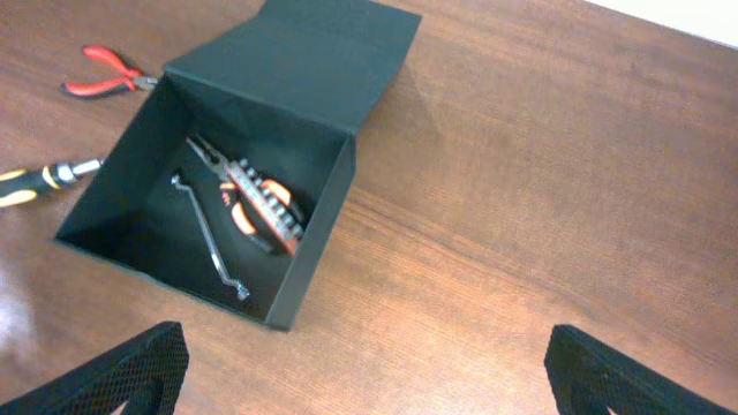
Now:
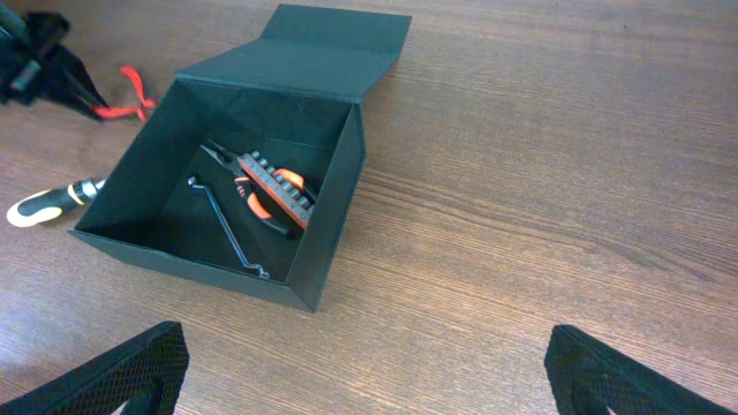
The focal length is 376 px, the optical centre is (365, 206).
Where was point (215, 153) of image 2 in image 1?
[200, 151]
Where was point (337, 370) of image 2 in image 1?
[305, 388]
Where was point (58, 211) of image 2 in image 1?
[32, 194]
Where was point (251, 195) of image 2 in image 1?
[237, 205]
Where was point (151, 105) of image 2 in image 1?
[134, 77]
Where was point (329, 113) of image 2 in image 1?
[323, 136]
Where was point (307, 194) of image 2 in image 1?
[292, 211]
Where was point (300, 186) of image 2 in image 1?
[286, 202]
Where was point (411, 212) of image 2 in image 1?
[392, 240]
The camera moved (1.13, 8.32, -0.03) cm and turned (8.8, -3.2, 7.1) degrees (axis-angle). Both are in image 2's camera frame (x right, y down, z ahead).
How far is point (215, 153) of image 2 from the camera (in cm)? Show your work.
Same point in image 1: (200, 151)
Lens distortion: small
With the camera's turn undone = (200, 151) rotated by (-8.8, 3.2, -7.1) degrees = (224, 228)
Shift in y = 228 - 153 = 75 px
Pixels from centre = 228 - 206 = 22 px
Depth = (focal length * move down - pixels from centre * move ahead) / shift = (376 * 8.32 - 22 * (-0.03)) / 75 = (3128.32 - (-0.66)) / 75 = 3128.98 / 75 = 41.7 cm
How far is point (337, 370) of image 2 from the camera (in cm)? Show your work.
Same point in image 1: (305, 388)
Lens distortion: small
With the camera's turn undone = (305, 388) rotated by (-8.8, 3.2, -7.1) degrees = (350, 470)
Shift in y = 470 - 370 = 100 px
Pixels from centre = 470 - 206 = 264 px
Depth = (focal length * move down - pixels from centre * move ahead) / shift = (376 * 8.32 - 264 * (-0.03)) / 100 = (3128.32 - (-7.92)) / 100 = 3136.24 / 100 = 31.4 cm
